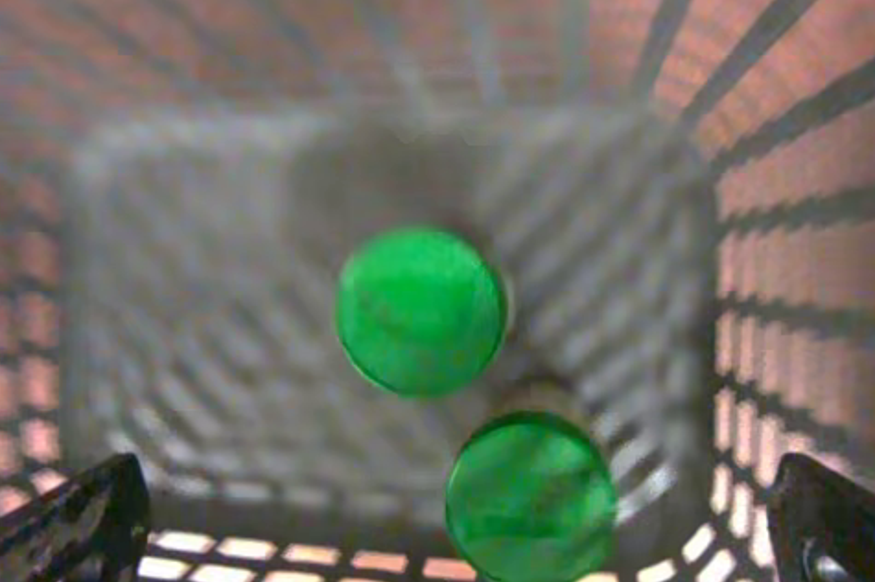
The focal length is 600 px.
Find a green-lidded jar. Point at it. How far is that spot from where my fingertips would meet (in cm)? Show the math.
Where the fingertips would meet: pixel (464, 486), depth: about 9.5 cm
Green-lidded jar: pixel (420, 290), depth: about 22.5 cm
Ahead = object depth - fingertip depth = 22.5 - 9.5 = 13.0 cm
Right of the fingertips: about -1.7 cm
Down from the fingertips: about -2.6 cm
Total distance = sqrt(ahead^2 + right^2 + down^2) = sqrt(13.0^2 + (-1.7)^2 + (-2.6)^2) = 13.4 cm
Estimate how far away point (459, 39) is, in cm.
24.8
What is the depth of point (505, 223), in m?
0.313
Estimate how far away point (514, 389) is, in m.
0.313
